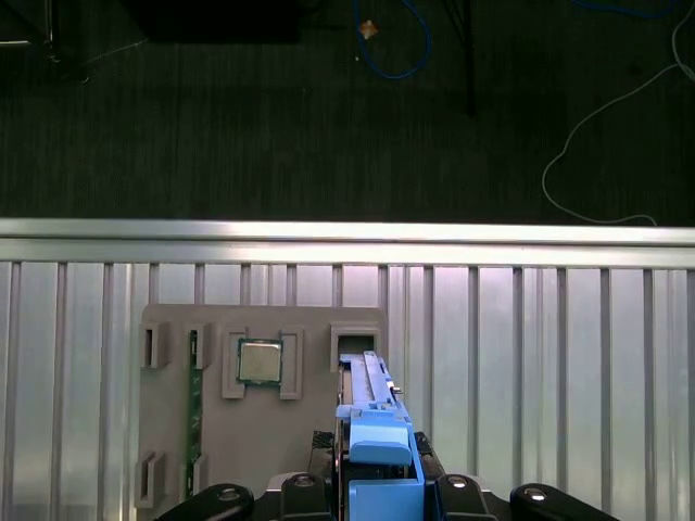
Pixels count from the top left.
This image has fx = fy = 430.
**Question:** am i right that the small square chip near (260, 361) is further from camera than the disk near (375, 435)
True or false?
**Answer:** true

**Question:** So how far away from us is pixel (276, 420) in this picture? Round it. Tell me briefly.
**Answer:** About 36 cm.

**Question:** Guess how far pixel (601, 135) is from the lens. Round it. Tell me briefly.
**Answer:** Roughly 123 cm.

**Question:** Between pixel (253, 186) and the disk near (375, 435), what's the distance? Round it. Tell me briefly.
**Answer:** Just about 112 cm.

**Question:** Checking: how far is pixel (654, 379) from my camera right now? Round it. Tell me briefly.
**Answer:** About 38 cm from the camera.

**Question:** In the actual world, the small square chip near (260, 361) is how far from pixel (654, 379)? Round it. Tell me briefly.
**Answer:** It's about 35 cm.

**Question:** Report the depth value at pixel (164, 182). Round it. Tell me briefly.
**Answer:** I'd estimate 118 cm.

